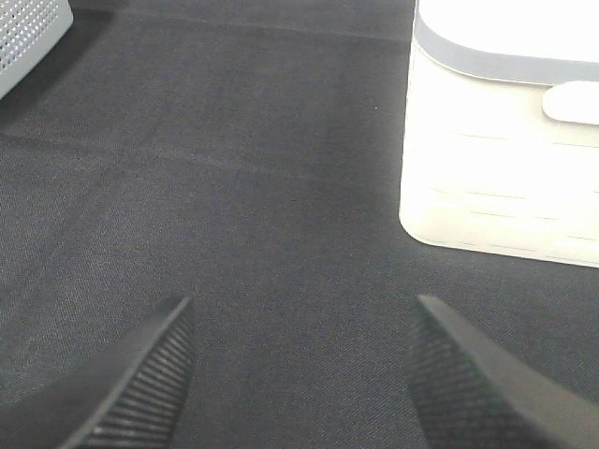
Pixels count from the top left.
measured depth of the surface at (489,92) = 0.290 m
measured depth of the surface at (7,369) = 0.361 m
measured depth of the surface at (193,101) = 0.573 m
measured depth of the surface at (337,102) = 0.571 m
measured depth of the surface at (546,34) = 0.267 m
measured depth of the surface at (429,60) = 0.296 m
